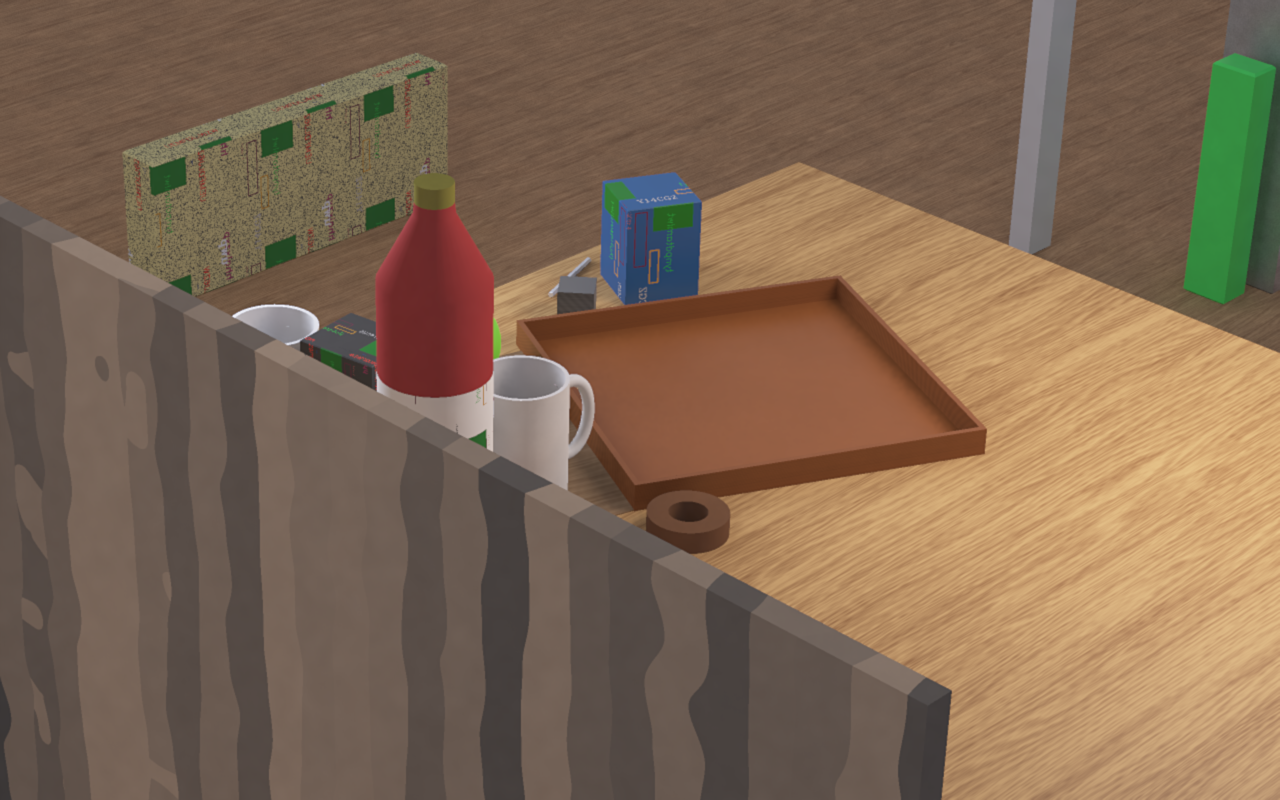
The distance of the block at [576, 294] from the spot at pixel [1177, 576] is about 0.62m.
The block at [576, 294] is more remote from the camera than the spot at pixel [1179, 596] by 0.36m.
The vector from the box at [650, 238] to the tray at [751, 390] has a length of 0.20m.
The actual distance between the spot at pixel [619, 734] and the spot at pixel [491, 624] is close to 0.11m.
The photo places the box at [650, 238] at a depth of 2.64m.
